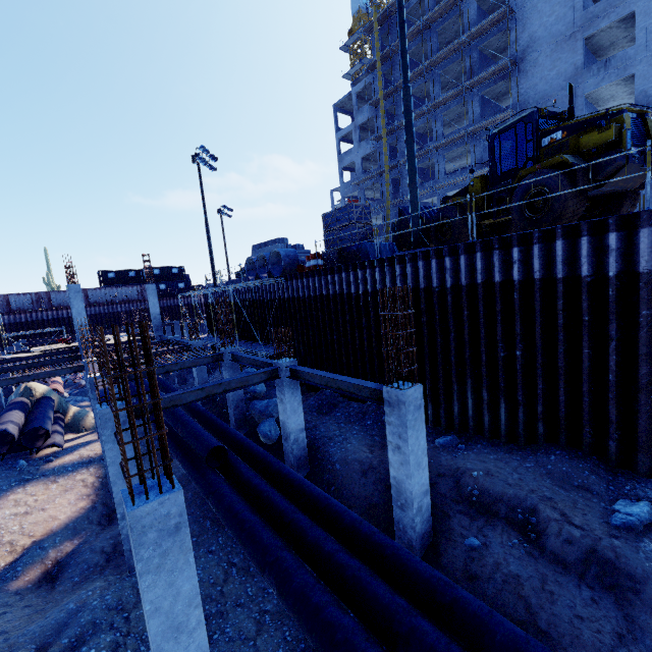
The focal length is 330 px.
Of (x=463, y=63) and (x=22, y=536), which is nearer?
(x=22, y=536)

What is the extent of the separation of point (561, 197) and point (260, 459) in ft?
39.2

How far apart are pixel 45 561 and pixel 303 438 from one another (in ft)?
27.0

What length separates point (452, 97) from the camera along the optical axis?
32.2 meters

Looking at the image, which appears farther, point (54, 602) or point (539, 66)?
point (539, 66)

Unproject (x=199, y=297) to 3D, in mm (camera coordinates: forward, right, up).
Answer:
(52594, -20462, 4520)

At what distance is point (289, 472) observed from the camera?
933cm

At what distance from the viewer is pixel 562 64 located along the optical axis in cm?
2581

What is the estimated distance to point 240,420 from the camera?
15.2 metres

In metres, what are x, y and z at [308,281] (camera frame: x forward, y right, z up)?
(16.58, -0.91, 2.25)

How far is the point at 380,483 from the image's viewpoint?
9.70 m

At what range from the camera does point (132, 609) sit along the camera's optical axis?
7.06m

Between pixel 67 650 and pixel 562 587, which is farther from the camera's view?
pixel 67 650

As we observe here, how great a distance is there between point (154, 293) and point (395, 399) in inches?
984

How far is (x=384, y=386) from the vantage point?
7219 millimetres

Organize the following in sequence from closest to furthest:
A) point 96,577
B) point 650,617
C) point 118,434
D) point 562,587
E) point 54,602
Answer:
1. point 118,434
2. point 650,617
3. point 562,587
4. point 54,602
5. point 96,577

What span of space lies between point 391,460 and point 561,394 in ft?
16.1

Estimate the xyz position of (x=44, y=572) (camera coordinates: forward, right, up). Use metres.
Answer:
(9.35, -8.08, -7.06)

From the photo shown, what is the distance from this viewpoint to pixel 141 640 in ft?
21.4

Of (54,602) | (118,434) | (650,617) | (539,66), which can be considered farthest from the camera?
(539,66)

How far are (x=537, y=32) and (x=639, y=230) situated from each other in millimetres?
31618

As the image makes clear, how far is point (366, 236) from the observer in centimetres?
1505

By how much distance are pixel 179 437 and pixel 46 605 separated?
537cm
